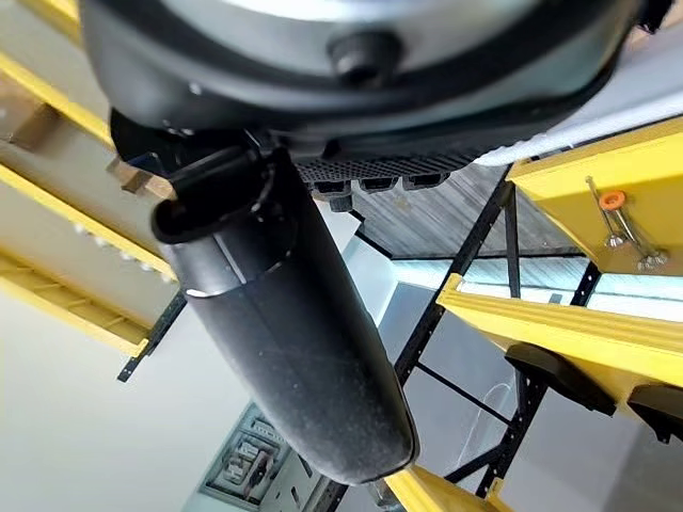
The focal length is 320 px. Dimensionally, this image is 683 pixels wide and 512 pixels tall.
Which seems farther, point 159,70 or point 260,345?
point 260,345

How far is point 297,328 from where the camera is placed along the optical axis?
7.0 centimetres

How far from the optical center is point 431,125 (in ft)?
0.193

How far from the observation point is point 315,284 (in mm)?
69

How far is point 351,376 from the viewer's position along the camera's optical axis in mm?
79

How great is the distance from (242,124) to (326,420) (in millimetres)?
72

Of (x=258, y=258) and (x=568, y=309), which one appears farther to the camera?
(x=568, y=309)

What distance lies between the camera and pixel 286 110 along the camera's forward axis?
0.055 meters

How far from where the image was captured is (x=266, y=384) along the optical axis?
0.247 ft

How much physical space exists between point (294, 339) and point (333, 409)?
0.025 metres

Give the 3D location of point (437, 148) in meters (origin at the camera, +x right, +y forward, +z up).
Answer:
(0.020, 0.067, 0.024)

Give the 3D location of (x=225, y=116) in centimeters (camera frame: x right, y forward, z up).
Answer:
(-2.0, 5.7, 2.6)

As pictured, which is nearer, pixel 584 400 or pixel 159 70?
pixel 159 70

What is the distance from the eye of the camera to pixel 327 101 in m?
0.054

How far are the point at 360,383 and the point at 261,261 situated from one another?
41mm

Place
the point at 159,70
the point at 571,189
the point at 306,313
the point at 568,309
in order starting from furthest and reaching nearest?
the point at 571,189 → the point at 568,309 → the point at 306,313 → the point at 159,70

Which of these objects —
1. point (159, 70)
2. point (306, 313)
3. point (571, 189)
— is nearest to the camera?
point (159, 70)

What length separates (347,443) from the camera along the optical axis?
0.290 ft

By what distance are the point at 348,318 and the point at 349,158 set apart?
0.036 meters

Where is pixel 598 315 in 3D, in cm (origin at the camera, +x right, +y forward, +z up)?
(38.6, 48.8, -7.6)

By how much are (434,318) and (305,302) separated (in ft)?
2.556

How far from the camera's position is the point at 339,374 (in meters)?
0.078

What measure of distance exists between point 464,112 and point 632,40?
418 millimetres
